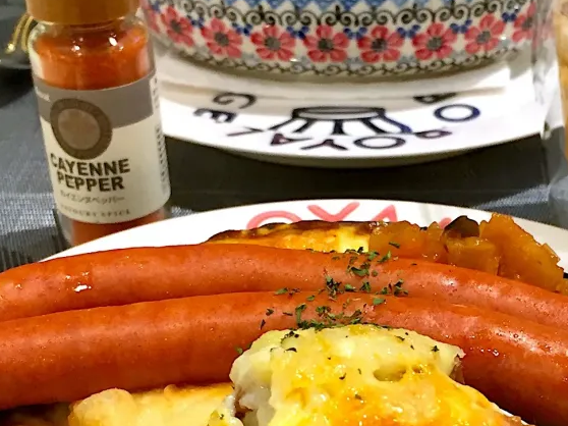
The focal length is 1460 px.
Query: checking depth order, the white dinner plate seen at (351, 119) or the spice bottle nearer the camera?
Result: The nearer to the camera, of the white dinner plate seen at (351, 119) and the spice bottle, is the spice bottle.
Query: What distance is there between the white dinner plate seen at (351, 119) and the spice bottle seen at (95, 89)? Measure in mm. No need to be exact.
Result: The vector from the white dinner plate seen at (351, 119) to the spice bottle seen at (95, 89) has a length of 128 millimeters.
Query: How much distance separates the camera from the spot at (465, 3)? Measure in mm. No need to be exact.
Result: The distance from the camera to the spot at (465, 3) is 585 millimeters.
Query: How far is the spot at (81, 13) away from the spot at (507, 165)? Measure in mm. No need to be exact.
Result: The 3D distance between the spot at (81, 13) and the spot at (507, 165) comes to 195 millimeters.
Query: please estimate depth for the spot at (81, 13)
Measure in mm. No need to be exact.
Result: The distance between the lens and the spot at (81, 13) is 466 millimeters.
